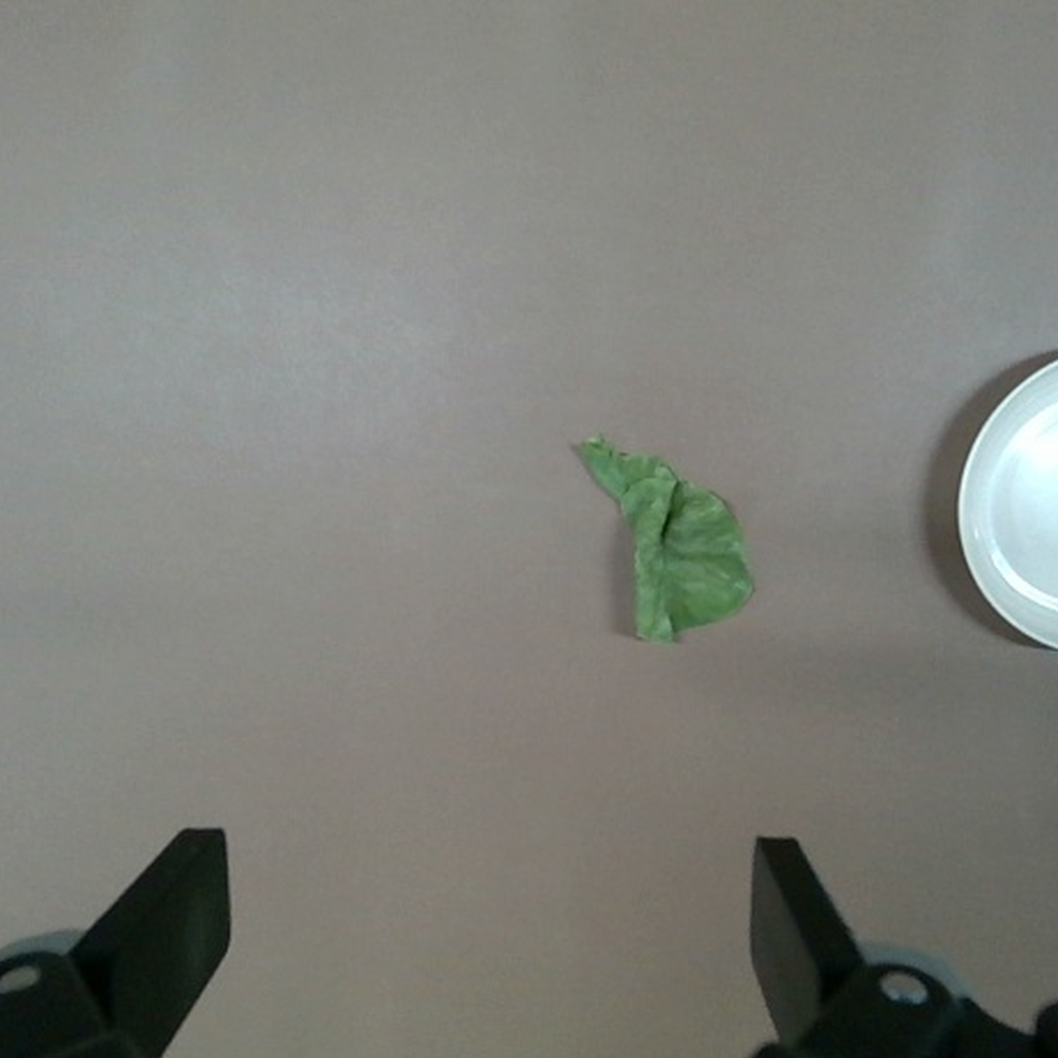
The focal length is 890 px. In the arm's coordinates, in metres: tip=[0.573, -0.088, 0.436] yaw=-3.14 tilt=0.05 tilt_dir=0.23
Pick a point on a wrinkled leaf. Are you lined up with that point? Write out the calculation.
Wrinkled leaf: pixel (691, 573)
Spot straight below the gripper: (565, 570)
Error right in the picture ≈ 0.083 m
Error up in the picture ≈ -0.002 m
Picture right, in the arm's axes = (cos(yaw), sin(yaw)) = (cos(-3.14), sin(-3.14)) = (-1.000, -0.002)
Picture up, in the arm's axes = (-sin(yaw), cos(yaw)) = (0.002, -1.000)
Move = error right × picture right + error up × picture up = 0.083 × (-1.000, -0.002) + (-0.002) × (0.002, -1.000) = (-0.083, 0.002) m
New position = tip + move = (0.573, -0.088) + (-0.083, 0.002) = (0.490, -0.086) m
Distance to move = √((-0.083)² + 0.002²) = 0.083 m
Lined up (within 0.02 m)? 0.083 ≥ 0.02, so no
